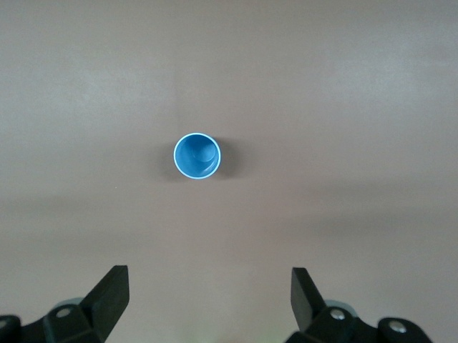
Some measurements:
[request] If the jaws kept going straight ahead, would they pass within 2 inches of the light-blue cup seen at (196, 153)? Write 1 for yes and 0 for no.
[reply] 0
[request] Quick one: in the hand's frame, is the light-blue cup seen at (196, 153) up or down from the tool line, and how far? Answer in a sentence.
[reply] Move 2.1 inches up.
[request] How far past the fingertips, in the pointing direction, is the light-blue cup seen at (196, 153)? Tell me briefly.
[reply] Something like 16.0 inches.
